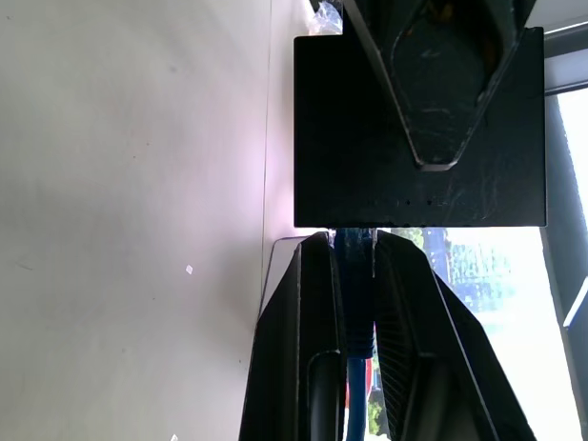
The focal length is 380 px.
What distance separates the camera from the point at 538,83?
0.08m

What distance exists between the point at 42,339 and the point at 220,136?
200mm

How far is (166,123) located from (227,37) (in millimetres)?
140

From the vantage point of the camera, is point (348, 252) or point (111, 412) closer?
point (348, 252)

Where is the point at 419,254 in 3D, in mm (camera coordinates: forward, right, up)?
(87, 29, -8)

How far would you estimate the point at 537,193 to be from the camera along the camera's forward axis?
85 mm

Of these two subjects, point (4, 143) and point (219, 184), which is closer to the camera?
point (4, 143)

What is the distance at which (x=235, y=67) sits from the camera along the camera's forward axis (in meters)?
0.34

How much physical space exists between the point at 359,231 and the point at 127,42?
189 millimetres

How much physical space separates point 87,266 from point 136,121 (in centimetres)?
8.8

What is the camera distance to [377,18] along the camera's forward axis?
0.06 meters

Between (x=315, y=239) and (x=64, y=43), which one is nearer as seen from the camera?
(x=315, y=239)

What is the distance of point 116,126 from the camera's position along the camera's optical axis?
0.19m

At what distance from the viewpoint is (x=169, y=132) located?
0.23 metres

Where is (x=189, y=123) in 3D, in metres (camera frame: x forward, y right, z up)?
(0.259, -0.073, 0.067)

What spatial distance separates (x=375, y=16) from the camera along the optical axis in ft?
0.20

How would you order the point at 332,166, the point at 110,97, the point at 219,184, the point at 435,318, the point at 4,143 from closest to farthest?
1. the point at 435,318
2. the point at 332,166
3. the point at 4,143
4. the point at 110,97
5. the point at 219,184

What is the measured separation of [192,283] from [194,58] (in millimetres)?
163

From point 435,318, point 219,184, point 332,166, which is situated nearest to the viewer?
point 435,318

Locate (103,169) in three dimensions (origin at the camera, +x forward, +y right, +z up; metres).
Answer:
(0.181, -0.093, 0.025)

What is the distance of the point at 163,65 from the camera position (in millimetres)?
236

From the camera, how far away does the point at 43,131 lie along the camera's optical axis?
0.15m

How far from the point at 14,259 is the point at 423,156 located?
14.3cm
